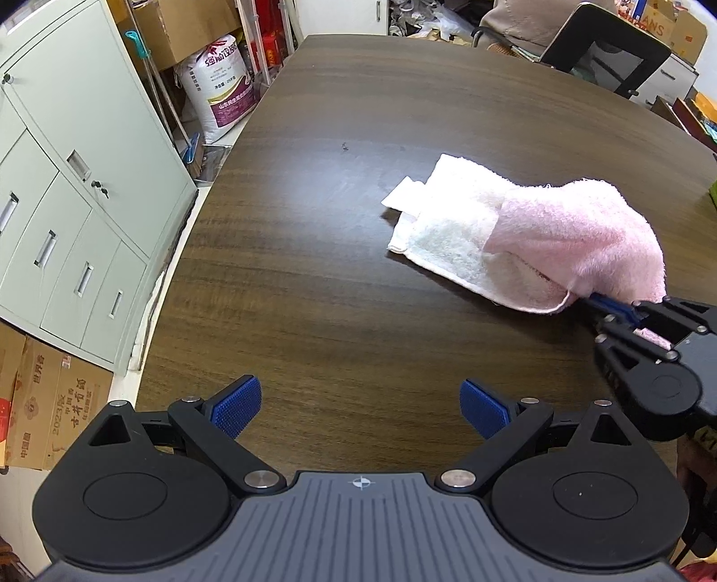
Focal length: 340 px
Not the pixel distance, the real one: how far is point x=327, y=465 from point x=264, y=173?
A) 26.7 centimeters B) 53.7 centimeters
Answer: A
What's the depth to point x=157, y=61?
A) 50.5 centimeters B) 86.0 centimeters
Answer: B
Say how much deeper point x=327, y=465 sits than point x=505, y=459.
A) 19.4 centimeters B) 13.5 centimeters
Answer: B
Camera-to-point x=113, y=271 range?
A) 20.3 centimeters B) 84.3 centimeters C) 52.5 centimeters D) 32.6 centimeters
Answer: B
